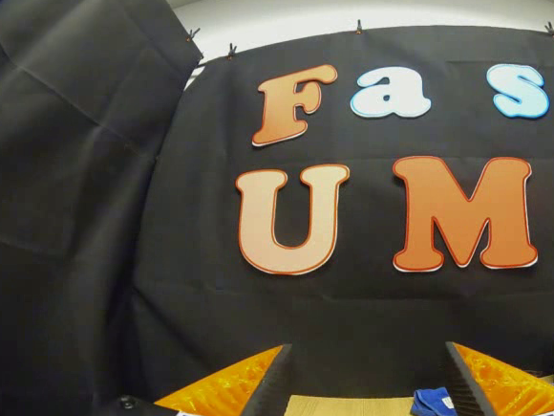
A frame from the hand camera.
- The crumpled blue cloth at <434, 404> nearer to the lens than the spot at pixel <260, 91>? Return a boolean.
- true
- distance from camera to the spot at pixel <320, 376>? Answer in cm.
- The estimated depth of the spot at pixel <320, 376> from the camera is 65.1cm.
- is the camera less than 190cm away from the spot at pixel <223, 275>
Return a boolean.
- true
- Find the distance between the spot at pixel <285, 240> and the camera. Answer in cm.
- The camera sees the spot at pixel <285, 240> at a depth of 78.9cm.
